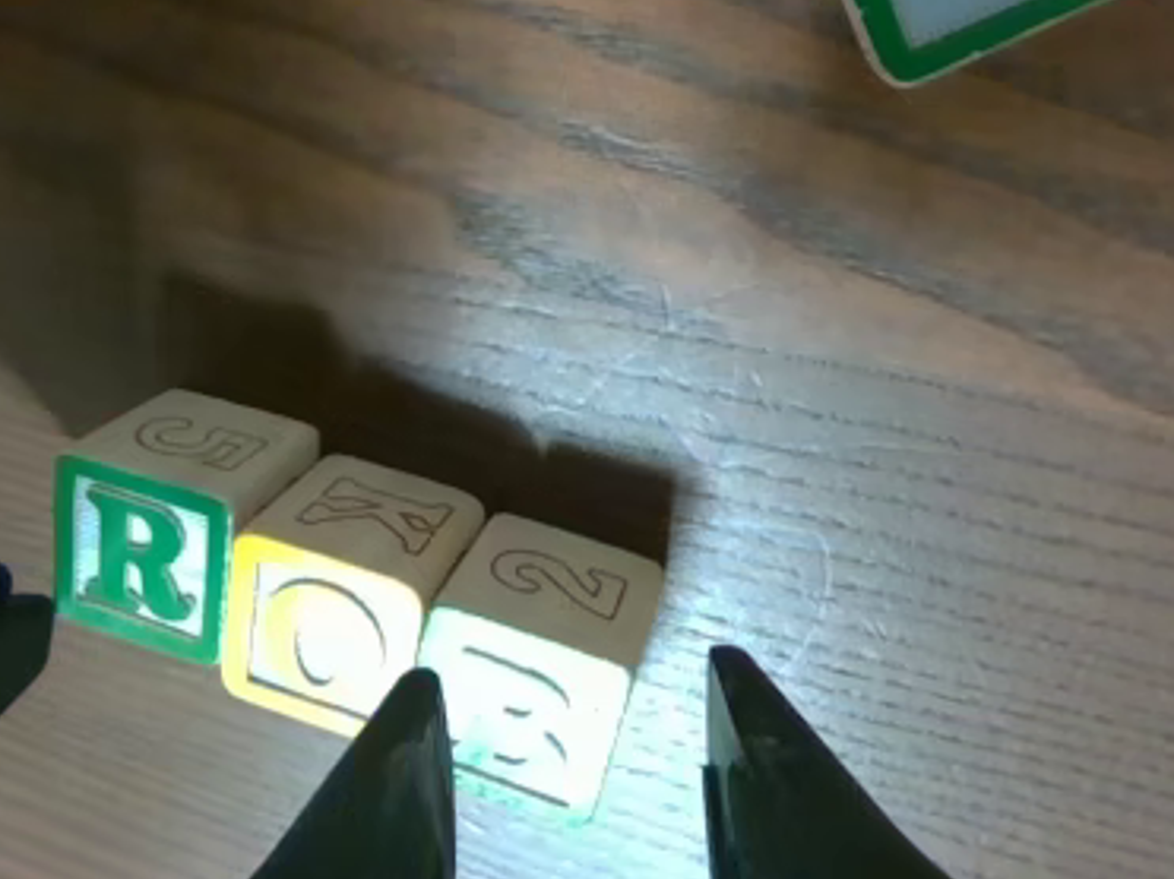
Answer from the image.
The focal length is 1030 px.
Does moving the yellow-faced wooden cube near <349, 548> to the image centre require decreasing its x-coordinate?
no
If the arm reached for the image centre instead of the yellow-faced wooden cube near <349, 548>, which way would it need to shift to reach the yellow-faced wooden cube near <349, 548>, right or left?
left
